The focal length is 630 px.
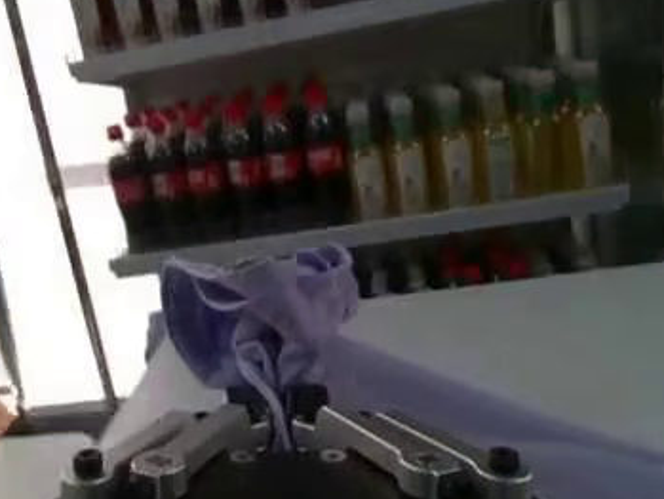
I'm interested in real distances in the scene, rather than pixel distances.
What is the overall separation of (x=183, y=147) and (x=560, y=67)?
65.0cm

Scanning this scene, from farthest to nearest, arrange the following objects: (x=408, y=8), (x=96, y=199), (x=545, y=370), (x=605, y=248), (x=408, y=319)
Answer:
(x=96, y=199) → (x=605, y=248) → (x=408, y=8) → (x=408, y=319) → (x=545, y=370)

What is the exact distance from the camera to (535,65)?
1.201m

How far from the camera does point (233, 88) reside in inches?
53.30

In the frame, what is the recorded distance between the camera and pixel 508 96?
1.107m

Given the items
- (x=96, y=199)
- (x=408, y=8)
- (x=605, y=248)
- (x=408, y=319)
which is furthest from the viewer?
(x=96, y=199)

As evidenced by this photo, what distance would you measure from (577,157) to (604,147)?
0.040m

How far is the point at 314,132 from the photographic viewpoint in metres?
1.070

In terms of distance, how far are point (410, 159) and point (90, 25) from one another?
1.965 ft

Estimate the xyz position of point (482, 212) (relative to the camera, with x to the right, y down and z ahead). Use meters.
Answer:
(0.241, -0.062, 1.082)

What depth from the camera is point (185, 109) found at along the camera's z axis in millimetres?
1222

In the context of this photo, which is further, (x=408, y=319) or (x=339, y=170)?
(x=339, y=170)

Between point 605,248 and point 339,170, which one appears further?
point 605,248

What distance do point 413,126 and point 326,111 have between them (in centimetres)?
14.9

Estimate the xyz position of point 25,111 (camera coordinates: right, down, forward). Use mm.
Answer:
(-853, -385, 1637)

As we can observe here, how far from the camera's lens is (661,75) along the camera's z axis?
963 millimetres

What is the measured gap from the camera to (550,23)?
1.322 metres

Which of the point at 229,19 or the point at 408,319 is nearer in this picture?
the point at 408,319

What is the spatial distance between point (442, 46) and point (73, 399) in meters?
1.510

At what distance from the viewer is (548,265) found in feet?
3.949

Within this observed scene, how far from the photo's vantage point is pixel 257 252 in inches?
43.48

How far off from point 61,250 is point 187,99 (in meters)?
0.729

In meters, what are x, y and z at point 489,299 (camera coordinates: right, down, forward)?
(0.129, 0.042, 0.551)
